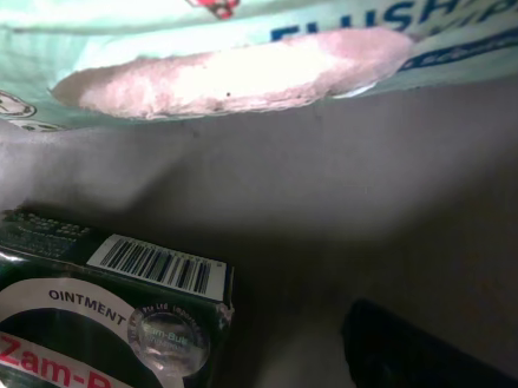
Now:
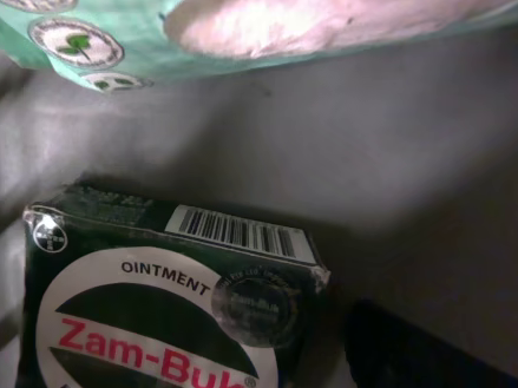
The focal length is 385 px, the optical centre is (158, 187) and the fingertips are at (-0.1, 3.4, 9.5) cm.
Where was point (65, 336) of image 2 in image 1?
[3, 352]
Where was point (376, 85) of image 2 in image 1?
[297, 132]
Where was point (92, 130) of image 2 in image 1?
[35, 159]
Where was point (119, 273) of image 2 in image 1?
[47, 299]
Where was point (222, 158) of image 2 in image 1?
[154, 192]
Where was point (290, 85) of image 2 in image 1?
[217, 129]
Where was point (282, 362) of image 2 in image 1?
out of view
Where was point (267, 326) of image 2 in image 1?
[176, 356]
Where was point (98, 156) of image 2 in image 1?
[41, 184]
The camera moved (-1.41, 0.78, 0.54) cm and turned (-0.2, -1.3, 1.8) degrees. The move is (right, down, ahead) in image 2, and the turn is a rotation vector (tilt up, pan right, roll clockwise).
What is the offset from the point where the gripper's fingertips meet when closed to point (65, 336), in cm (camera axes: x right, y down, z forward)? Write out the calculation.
In image 1: (3, 352)
Lens distortion: small
With the camera's turn undone = (3, 352) rotated by (0.2, 1.3, -1.8) degrees = (18, 354)
Parallax in x = 18 − 65 = -47 px
Pixels from centre = 18 − 158 = -140 px
Depth = (focal length × move right − pixels from centre × move ahead) / parallax = (385 × (-1.41) − (-140) × 0.54) / (-47) = (-542.85 − (-75.6)) / (-47) = -467.25 / (-47) = 9.9 cm
Right of the camera = (x − centre x) × depth / focal length = (65 − 158) × 9.9 / 385 = -2.4 cm
Down from the camera = (y − centre y) × depth / focal length = (336 − 187) × 9.9 / 385 = 3.8 cm
Offset = (right, down, depth) − fingertips = (-2.4, 3.8, 9.9) − (-0.1, 3.4, 9.5) = (-2.3, 0.4, 0.4) cm
Between the fingers? maybe
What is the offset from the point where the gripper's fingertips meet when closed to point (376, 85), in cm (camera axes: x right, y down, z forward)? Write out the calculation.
In image 1: (297, 132)
Lens distortion: small
With the camera's turn undone = (297, 132) rotated by (0.2, 1.3, -1.8) degrees = (305, 126)
Parallax in x = 305 − 376 = -71 px
Pixels from centre = 305 − 158 = 147 px
Depth = (focal length × move right − pixels from centre × move ahead) / parallax = (385 × (-1.41) − 147 × 0.54) / (-71) = (-542.85 − 79.38) / (-71) = -622.23 / (-71) = 8.8 cm
Right of the camera = (x − centre x) × depth / focal length = (376 − 158) × 8.8 / 385 = 5.0 cm
Down from the camera = (y − centre y) × depth / focal length = (85 − 187) × 8.8 / 385 = -2.3 cm
Offset = (right, down, depth) − fingertips = (5.0, -2.3, 8.8) − (-0.1, 3.4, 9.5) = (5.1, -5.7, -0.7) cm
Between the fingers? no
